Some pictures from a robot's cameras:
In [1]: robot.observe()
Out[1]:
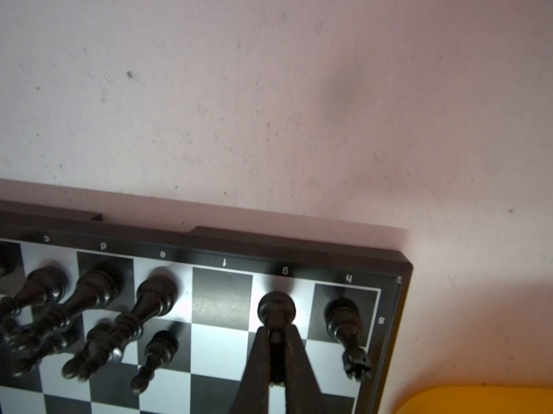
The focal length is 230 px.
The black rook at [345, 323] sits 11.1 cm from the camera.
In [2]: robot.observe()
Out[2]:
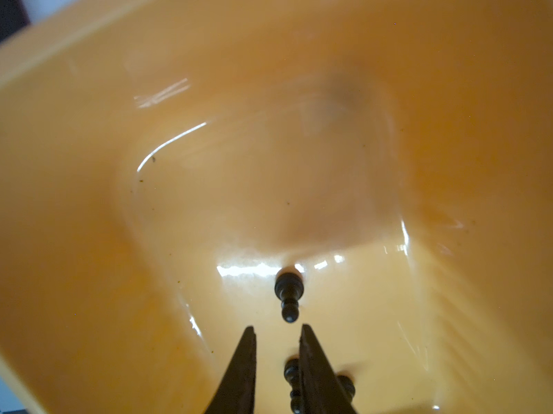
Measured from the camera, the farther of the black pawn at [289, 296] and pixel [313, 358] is the black pawn at [289, 296].
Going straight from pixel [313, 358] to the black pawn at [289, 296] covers 4.5 cm.
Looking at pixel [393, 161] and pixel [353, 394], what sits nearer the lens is pixel [393, 161].
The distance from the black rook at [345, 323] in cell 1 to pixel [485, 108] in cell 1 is 11.6 cm.
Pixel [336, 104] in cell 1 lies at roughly 11.5 cm from the camera.
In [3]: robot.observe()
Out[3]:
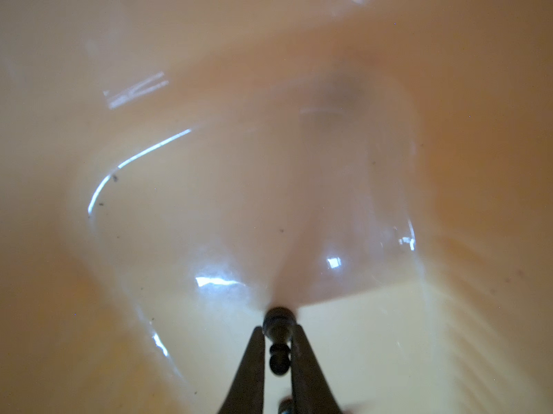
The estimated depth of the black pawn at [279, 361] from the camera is 9.1 cm.
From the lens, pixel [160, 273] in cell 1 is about 12.1 cm away.
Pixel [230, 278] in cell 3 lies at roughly 10.4 cm from the camera.
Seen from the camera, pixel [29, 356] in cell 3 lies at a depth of 7.5 cm.
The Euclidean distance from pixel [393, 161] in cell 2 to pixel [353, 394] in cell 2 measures 13.2 cm.
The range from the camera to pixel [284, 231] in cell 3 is 9.7 cm.
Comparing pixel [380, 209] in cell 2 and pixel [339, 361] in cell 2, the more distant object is pixel [339, 361] in cell 2.
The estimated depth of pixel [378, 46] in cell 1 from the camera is 10.8 cm.
